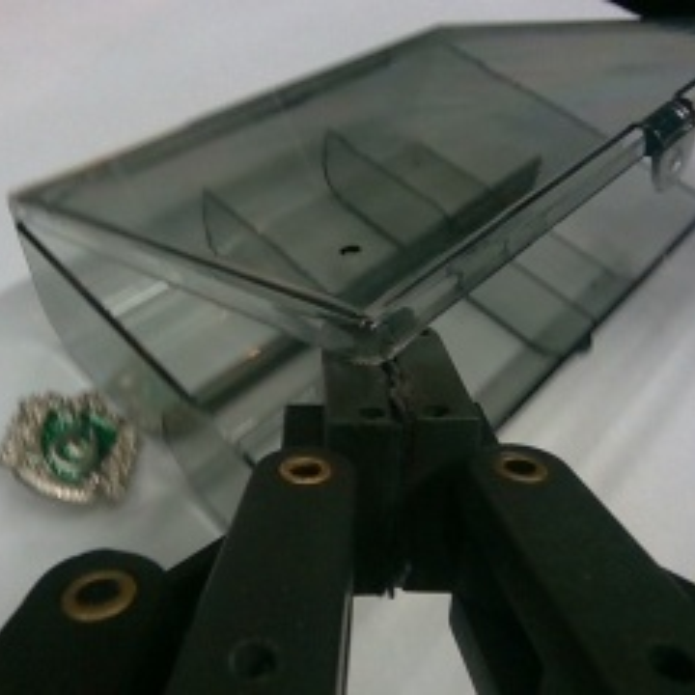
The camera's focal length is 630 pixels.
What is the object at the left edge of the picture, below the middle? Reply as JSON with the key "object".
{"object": "small green and silver badge or brooch"}

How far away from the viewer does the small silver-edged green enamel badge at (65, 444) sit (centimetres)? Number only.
16.1

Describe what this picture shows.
A black gripper is at the edge of a clear, smoky plastic container on a white surface, with a small green and silver ornament lying to the left.

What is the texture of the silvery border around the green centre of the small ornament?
Rough and ridged

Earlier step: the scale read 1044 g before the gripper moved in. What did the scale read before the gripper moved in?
The scale read 1044 g.

